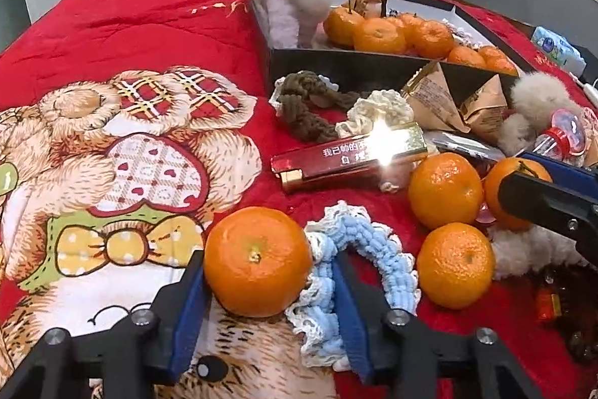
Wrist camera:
Pushing the red cloth at (154, 23) to the tangerine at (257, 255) moves it, in depth from the camera, closer
Pushing the blue-white scrunchie to the red cloth at (154, 23) moves it, in depth from the camera, farther
For horizontal centring in the image, the red cloth at (154, 23) has to move to the right.
Carrying the red cloth at (154, 23) to the tangerine means a horizontal move to the right in the frame.
Left/right direction to push the blue-white scrunchie to the red cloth at (154, 23): left.
The way the red cloth at (154, 23) must go, vertically in the frame, to land at the blue-white scrunchie is down.
Toward the tangerine, the red cloth at (154, 23) must move in the image in this vertical direction: down.
